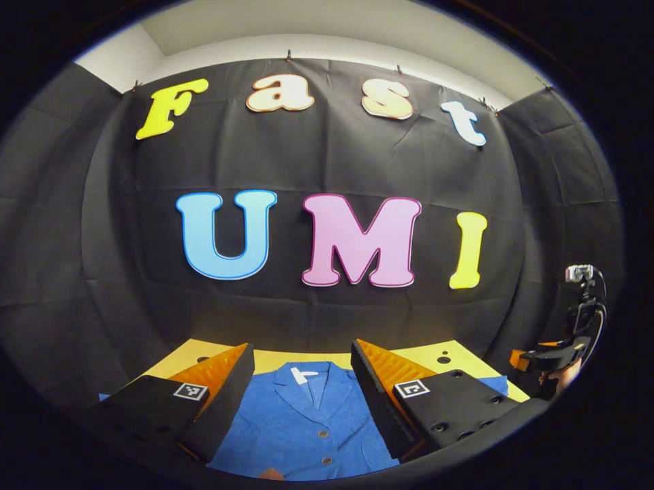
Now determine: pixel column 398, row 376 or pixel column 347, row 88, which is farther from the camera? Pixel column 347, row 88 is the more distant one.
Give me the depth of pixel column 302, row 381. Somewhere near 0.548 m.
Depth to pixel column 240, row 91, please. 0.589 m or so.
